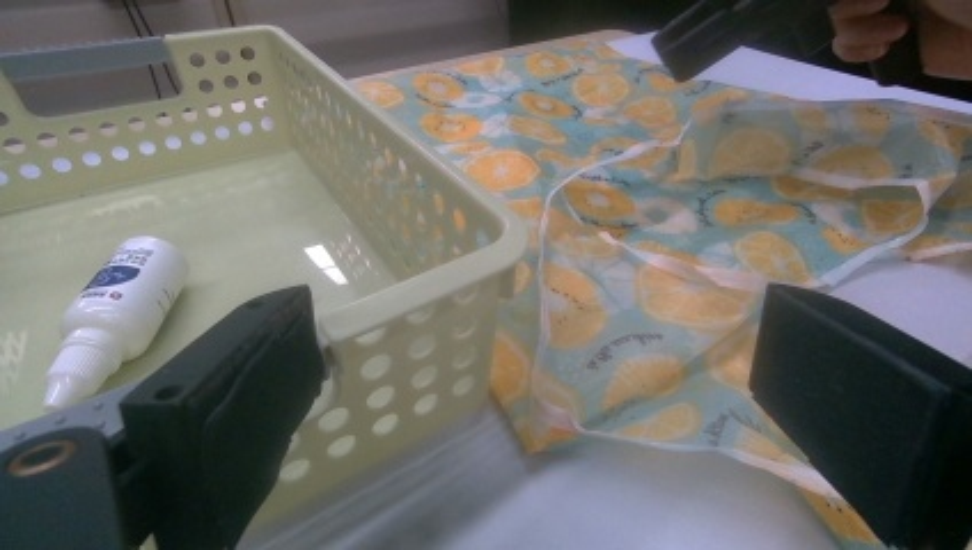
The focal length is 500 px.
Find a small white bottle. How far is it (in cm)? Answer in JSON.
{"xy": [115, 308], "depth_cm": 19.4}
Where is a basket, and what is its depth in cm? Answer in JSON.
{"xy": [377, 230], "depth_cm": 25.8}
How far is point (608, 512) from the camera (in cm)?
16.7
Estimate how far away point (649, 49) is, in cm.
55.1
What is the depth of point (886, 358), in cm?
6.4
